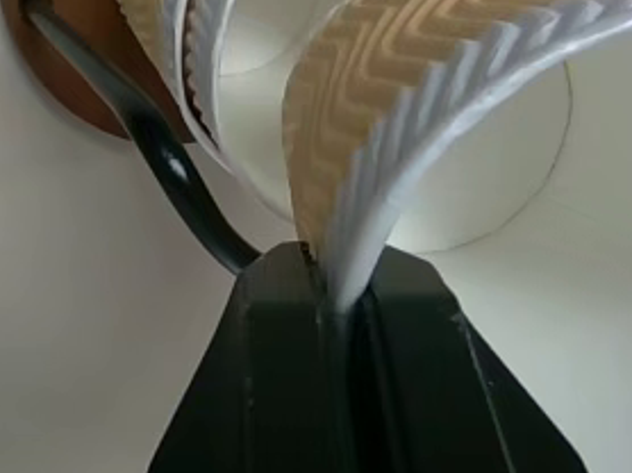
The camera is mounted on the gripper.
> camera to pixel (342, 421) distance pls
Maybe 70 mm.
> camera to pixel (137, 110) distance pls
Maybe 153 mm.
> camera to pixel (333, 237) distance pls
Maybe 83 mm.
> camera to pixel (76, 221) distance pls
Maybe 282 mm.
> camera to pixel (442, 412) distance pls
Maybe 69 mm.
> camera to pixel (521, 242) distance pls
Maybe 147 mm.
